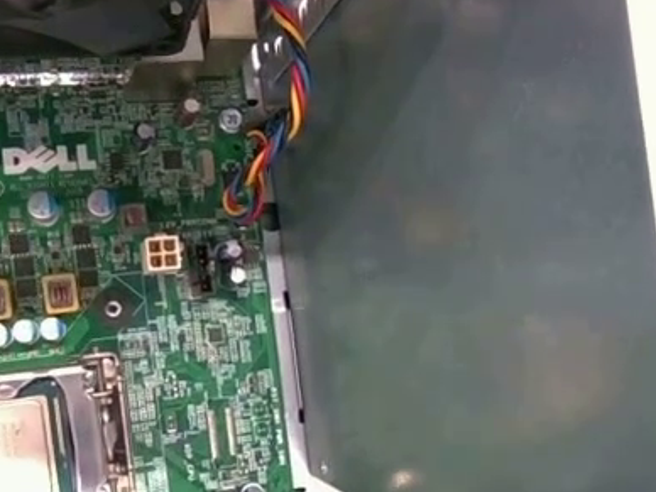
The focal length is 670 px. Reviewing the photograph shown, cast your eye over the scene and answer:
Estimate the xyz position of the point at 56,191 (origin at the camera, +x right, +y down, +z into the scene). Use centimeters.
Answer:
(-8.1, -1.6, 19.5)

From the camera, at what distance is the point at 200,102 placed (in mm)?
217

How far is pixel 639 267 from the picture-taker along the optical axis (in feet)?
0.297

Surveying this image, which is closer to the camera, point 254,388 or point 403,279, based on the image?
point 403,279

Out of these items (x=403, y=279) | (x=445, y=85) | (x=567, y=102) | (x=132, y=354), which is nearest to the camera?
(x=567, y=102)

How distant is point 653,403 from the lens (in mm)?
89

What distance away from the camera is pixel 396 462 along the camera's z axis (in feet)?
0.523

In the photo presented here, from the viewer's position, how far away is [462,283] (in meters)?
0.129

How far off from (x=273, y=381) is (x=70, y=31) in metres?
0.118

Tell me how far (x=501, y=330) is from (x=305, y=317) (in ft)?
0.337

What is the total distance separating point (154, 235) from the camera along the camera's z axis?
0.637ft

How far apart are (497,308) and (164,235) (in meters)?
0.108

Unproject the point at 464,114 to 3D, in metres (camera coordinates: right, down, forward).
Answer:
(0.024, -0.023, 0.126)

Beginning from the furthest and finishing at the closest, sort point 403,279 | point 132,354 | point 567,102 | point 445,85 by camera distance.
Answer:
1. point 132,354
2. point 403,279
3. point 445,85
4. point 567,102

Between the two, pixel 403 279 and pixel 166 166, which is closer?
pixel 403 279

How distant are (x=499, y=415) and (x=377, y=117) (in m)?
0.072

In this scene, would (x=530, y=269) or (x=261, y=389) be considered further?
(x=261, y=389)

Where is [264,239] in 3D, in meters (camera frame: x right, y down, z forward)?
(-0.021, -0.002, 0.225)

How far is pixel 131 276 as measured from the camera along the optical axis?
0.200m

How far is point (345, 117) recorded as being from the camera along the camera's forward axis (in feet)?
0.568

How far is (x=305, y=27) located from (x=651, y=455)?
0.469ft

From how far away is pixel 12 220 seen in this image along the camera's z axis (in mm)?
189

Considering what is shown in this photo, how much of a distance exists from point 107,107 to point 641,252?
0.164 m
